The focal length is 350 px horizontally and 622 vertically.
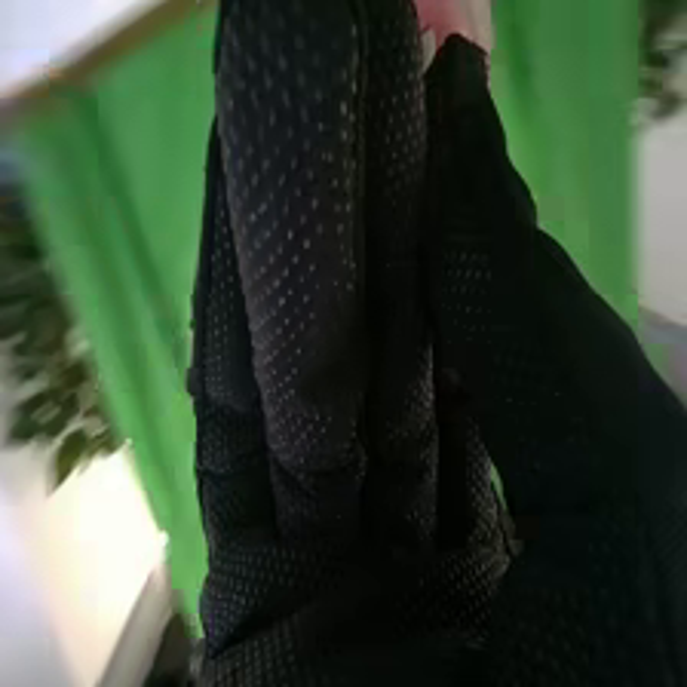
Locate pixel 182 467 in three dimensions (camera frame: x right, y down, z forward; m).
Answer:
(-0.637, 0.275, 1.335)

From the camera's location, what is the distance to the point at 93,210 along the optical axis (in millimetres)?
1168

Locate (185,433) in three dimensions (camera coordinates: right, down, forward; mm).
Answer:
(-614, 198, 1313)

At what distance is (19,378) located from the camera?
2356 millimetres

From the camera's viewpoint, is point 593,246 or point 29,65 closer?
point 29,65

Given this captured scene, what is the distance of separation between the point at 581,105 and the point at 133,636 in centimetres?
376.9

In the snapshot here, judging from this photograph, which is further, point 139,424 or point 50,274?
point 50,274

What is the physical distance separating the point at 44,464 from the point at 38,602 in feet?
1.727

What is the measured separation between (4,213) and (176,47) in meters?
1.995

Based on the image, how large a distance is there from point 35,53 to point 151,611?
12.290ft

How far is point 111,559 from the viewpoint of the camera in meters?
2.917

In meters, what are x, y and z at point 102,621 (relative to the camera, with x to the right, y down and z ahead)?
(-1.964, 1.266, 2.760)

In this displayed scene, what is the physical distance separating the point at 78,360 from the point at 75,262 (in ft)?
5.629

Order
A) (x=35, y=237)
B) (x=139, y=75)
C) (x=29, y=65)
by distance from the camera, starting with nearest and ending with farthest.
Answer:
1. (x=29, y=65)
2. (x=139, y=75)
3. (x=35, y=237)

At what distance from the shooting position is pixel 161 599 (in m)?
3.393

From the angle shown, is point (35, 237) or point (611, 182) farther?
point (35, 237)

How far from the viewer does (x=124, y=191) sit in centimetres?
116.9

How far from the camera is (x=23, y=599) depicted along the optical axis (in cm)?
232.0

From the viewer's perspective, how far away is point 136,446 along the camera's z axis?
51.81 inches

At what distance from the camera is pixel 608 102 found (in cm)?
122.8

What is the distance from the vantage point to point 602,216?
4.343 feet

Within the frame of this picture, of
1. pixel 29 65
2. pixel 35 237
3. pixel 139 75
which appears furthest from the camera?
pixel 35 237

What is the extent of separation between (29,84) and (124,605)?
3477 mm
